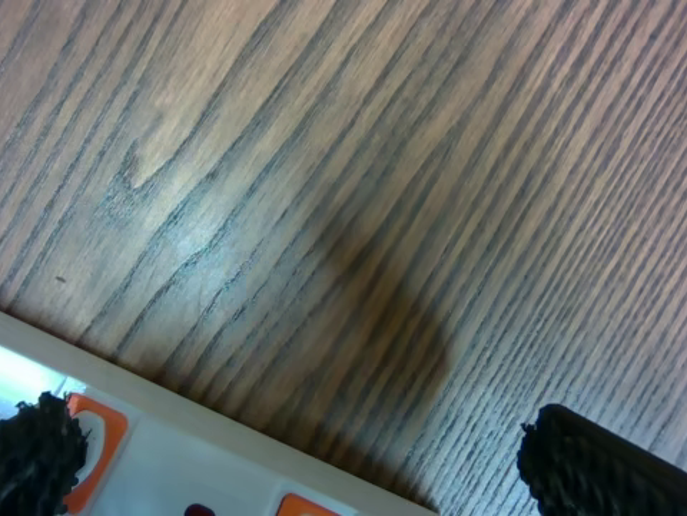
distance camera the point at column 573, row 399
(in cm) Around 13 cm.
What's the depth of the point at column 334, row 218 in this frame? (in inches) I'd estimate 5 in.
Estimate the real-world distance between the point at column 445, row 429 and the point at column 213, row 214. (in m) I'd say 0.08 m.
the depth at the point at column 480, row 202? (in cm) Around 13 cm.
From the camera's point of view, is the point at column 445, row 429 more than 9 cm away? yes
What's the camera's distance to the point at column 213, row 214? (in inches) That's 5 in.
